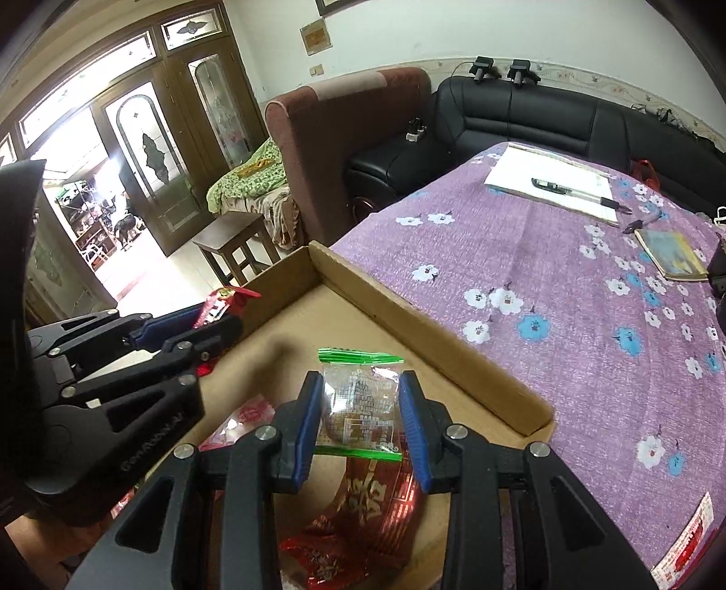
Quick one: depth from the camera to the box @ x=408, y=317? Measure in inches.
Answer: about 6.1 inches
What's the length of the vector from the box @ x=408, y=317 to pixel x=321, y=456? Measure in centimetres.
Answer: about 9.3 centimetres
